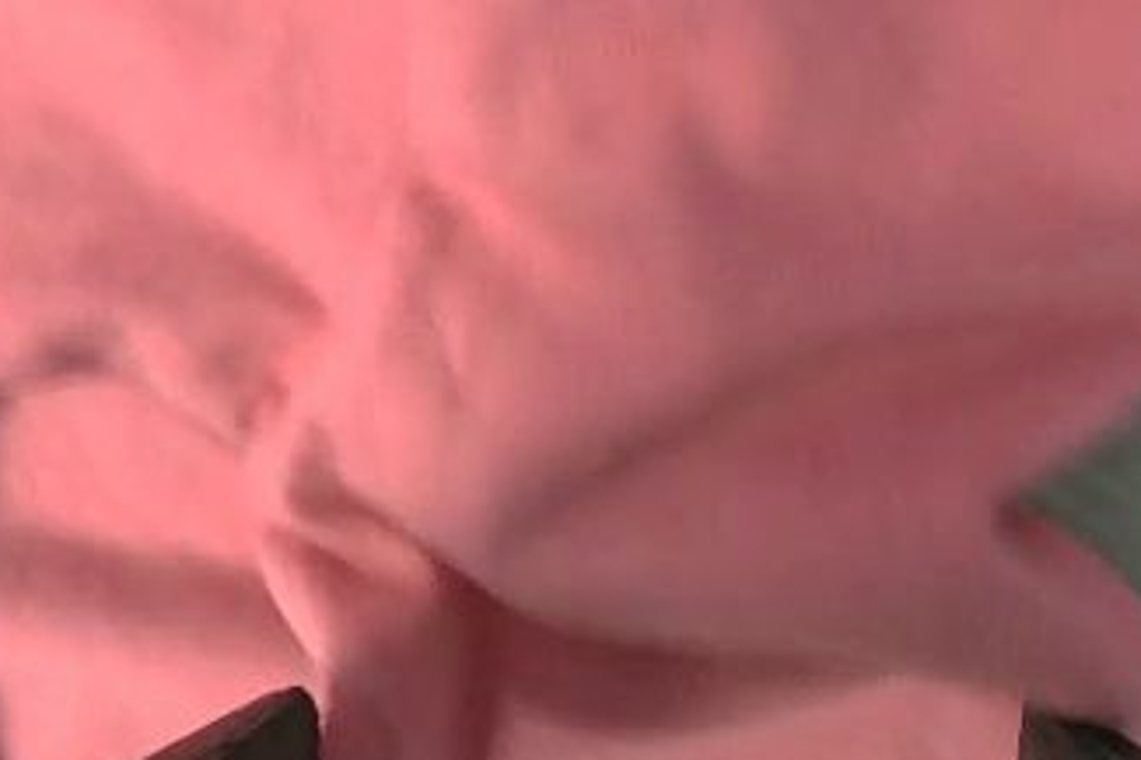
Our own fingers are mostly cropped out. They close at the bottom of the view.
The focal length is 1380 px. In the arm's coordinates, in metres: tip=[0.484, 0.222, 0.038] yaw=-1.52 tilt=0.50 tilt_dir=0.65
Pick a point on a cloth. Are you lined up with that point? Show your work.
Cloth: pixel (467, 229)
Spot straight below the gripper: (688, 680)
Gap right in the picture ≈ -0.025 m
Gap up in the picture ≈ 0.048 m
Picture right, in the arm's axes = (cos(yaw), sin(yaw)) = (cos(-1.52), sin(-1.52)) = (0.051, -0.999)
Picture up, in the arm's axes = (-sin(yaw), cos(yaw)) = (0.999, 0.051)
Move = gap right × picture right + gap up × picture up = -0.025 × (0.051, -0.999) + 0.048 × (0.999, 0.051) = (0.047, 0.027) m
New position = tip + move = (0.484, 0.222) + (0.047, 0.027) = (0.531, 0.249) m
Distance to move = √(0.047² + 0.027²) = 0.054 m
Lined up (within 0.02 m)? 0.054 ≥ 0.02, so no
